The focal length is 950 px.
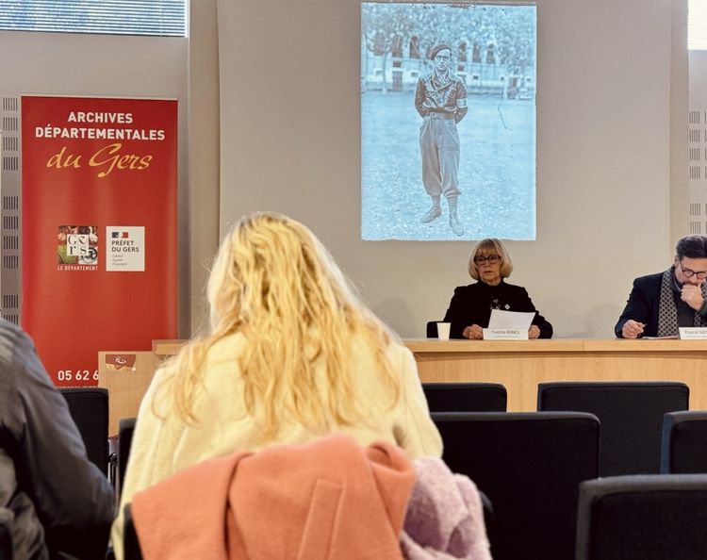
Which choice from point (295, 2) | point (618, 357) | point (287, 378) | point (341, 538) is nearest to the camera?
point (341, 538)

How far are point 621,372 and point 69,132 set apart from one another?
3902mm

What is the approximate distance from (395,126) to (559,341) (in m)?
2.84

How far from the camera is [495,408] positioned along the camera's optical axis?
2.75 meters

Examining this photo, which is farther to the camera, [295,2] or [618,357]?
[295,2]

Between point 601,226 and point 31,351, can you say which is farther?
point 601,226

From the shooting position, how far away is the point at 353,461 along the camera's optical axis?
1175 millimetres

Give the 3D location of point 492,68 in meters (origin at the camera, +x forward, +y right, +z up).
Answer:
(6.80, 1.00, 1.52)

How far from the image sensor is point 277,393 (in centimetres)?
156

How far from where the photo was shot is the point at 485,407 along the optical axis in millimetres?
2756

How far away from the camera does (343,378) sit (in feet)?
5.21

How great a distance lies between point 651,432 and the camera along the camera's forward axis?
9.36 ft

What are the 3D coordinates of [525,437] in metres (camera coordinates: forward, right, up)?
(2.07, 0.37, -0.34)

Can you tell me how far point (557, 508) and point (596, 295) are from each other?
5.00 meters

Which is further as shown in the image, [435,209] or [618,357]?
[435,209]

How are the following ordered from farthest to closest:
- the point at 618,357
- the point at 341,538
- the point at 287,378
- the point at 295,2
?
the point at 295,2, the point at 618,357, the point at 287,378, the point at 341,538

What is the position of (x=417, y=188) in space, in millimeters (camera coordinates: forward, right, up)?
(6758, 453, 655)

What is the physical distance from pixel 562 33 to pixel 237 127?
245 cm

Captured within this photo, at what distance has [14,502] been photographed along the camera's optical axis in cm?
165

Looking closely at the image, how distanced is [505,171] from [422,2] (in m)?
1.34

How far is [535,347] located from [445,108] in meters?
2.87

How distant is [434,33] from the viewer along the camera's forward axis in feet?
22.1

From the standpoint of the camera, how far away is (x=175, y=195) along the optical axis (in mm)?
6340
